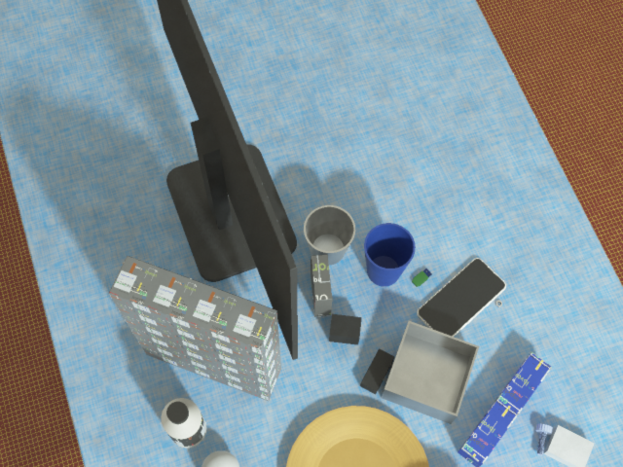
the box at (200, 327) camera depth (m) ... 1.13
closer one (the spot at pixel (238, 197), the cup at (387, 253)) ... spot at pixel (238, 197)
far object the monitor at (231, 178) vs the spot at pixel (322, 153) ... spot at pixel (322, 153)
